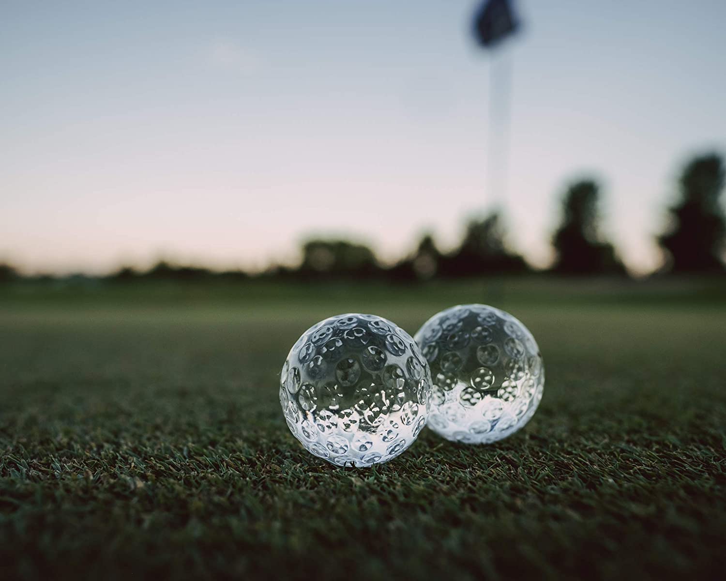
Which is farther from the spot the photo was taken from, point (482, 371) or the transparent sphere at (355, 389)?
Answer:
point (482, 371)
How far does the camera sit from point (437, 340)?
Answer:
0.192 m
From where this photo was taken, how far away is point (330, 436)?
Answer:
0.161 m
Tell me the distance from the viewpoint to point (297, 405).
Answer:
0.165 m
